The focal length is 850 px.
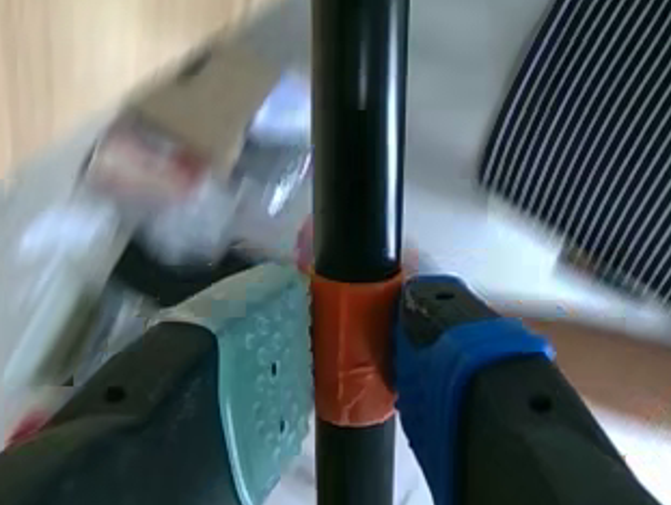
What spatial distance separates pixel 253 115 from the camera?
1.782m

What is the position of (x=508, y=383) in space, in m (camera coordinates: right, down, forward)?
(0.019, 0.014, 0.089)

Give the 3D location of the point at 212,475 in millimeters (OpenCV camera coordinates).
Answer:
(-14, 25, 97)

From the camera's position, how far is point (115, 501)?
0.256 feet

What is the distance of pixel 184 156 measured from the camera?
1.792 meters

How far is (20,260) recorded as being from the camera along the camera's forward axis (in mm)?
1746

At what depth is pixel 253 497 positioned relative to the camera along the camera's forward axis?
0.108 meters

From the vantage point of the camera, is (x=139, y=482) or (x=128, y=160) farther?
(x=128, y=160)

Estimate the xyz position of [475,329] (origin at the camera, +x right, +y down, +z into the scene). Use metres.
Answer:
(0.016, 0.009, 0.096)

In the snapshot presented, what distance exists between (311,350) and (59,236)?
1792mm

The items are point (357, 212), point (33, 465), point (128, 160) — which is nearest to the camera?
point (33, 465)

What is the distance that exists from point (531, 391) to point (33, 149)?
263mm

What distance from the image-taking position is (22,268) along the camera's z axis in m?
1.768

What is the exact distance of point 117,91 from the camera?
13.40 inches

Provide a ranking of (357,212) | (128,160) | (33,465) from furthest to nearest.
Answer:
(128,160), (357,212), (33,465)

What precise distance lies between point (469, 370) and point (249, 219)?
1995 mm

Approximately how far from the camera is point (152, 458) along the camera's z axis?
84 millimetres

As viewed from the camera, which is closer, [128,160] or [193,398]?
[193,398]

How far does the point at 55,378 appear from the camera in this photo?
2123 millimetres

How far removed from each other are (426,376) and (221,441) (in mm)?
25

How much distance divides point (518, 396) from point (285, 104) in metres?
1.827

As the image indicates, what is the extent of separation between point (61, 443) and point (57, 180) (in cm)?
172.4
